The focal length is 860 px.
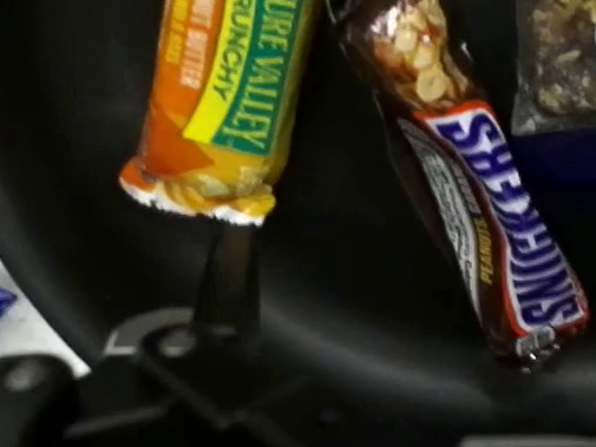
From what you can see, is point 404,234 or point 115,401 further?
point 404,234

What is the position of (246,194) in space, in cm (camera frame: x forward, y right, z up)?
(25.6, -1.5, 0.9)

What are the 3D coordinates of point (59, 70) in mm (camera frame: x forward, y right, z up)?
(249, -69, 45)

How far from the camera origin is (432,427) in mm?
277

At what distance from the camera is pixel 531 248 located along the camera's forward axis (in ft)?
0.752

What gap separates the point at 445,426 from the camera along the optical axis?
27.7 cm

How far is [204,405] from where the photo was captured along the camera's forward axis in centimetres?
10.0

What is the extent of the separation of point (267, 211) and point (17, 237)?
2.79 inches

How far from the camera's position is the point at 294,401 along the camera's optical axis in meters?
0.097

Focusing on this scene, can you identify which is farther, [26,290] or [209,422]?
[26,290]

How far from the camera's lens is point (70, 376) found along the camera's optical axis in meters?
0.109

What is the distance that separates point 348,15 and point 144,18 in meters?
0.068

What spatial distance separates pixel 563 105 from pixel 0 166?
0.147 m

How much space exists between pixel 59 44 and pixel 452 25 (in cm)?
11.2

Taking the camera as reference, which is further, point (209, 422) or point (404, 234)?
point (404, 234)

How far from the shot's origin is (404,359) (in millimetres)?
284

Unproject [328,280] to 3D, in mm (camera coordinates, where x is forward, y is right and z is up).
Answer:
(281, 10, -18)

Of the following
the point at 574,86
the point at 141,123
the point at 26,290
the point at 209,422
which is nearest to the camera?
the point at 209,422

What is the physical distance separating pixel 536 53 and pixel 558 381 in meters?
0.111

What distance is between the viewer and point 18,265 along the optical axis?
0.237 metres

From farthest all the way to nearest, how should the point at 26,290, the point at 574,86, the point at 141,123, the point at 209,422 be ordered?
the point at 141,123 > the point at 26,290 > the point at 574,86 > the point at 209,422

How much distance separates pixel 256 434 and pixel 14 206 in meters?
0.157

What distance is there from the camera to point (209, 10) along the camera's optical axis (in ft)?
0.726
